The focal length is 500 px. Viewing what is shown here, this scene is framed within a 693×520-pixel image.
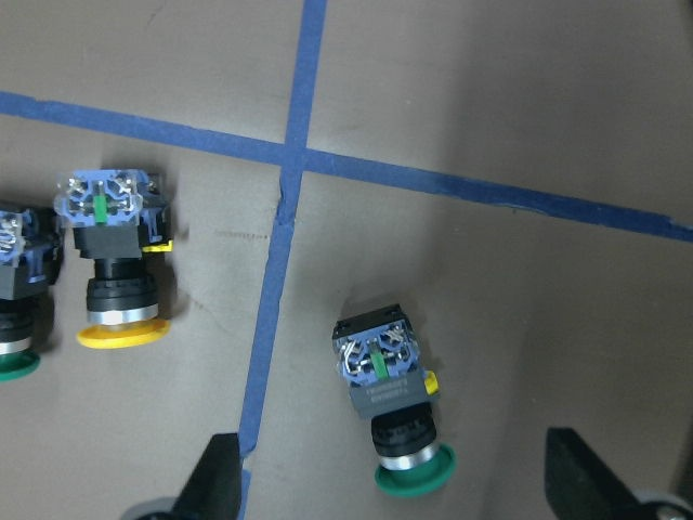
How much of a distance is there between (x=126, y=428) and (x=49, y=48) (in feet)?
0.606

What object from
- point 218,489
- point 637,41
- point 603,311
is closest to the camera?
point 218,489

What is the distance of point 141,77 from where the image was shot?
0.226 metres

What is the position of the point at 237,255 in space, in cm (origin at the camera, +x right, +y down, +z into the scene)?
(-5.3, -0.3, 23.9)

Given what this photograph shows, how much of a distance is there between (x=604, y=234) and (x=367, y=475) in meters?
0.165

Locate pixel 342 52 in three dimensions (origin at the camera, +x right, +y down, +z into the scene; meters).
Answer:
(-0.003, -0.092, 0.222)

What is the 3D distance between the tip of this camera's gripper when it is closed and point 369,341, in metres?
0.060

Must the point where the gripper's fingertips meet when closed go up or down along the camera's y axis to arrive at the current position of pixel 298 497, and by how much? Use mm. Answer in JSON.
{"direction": "down", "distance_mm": 64}

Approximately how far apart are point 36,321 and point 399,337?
17.7 cm

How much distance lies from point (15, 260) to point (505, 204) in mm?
216

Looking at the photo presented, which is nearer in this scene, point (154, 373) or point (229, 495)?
point (229, 495)

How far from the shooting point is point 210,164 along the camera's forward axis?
232 millimetres

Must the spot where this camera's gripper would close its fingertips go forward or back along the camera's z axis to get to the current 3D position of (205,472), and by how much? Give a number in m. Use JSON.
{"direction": "back", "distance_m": 0.037}

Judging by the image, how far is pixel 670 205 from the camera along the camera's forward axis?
0.756 ft

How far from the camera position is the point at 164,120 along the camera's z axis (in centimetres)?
22.9

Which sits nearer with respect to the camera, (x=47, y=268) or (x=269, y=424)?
(x=47, y=268)

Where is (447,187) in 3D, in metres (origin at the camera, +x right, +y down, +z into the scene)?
(0.045, -0.034, 0.231)

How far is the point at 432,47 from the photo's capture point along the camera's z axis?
8.66 inches

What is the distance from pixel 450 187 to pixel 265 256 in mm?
92

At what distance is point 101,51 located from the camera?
0.737ft

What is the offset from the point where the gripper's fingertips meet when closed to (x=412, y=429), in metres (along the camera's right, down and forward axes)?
(0.015, 0.016, 0.059)

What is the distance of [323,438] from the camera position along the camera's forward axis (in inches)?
9.99

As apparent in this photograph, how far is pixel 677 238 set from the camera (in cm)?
23.3

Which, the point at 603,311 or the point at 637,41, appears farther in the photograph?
the point at 603,311

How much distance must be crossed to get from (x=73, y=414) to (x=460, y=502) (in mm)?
203

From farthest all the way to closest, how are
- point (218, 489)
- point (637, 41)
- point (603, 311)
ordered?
point (603, 311) > point (637, 41) > point (218, 489)

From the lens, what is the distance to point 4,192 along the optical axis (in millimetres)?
236
